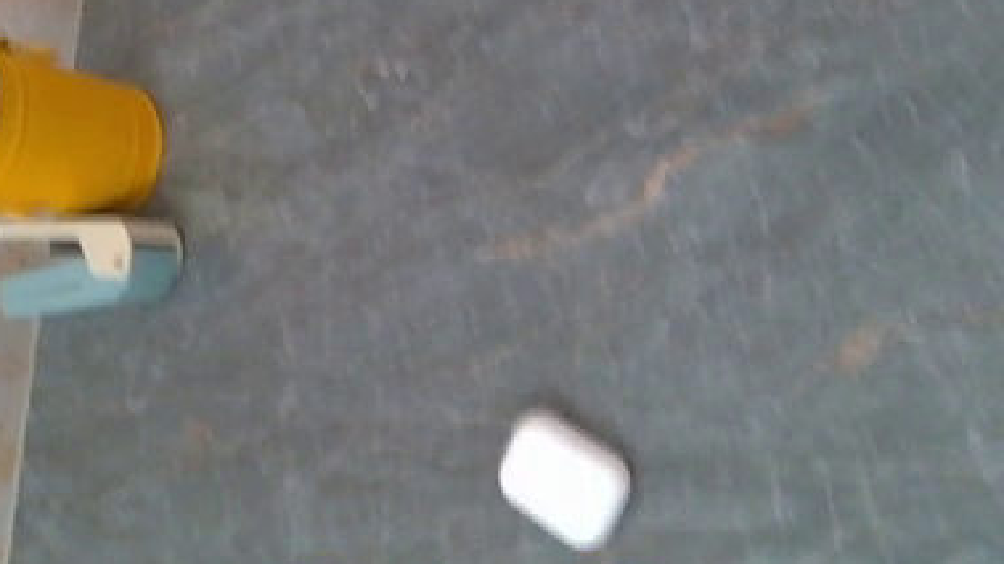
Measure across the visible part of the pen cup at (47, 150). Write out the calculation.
Real size ≈ 9.4 cm
Endpoints: (19, 216), (81, 73)
Apparent size = sqrt((81 - 19)^2 + (216 - 73)^2) = 156 px
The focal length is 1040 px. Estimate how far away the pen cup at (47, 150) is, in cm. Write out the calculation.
Depth = focal length * real size / apparent size = 1040 * 9.4 / 156 = 62.7 cm
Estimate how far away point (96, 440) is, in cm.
66.2
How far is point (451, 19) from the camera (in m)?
0.542
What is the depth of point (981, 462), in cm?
37.8
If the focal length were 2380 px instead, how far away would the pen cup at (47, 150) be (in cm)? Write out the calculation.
Depth = focal length * real size / apparent size = 2380 * 9.4 / 156 = 143.4 cm
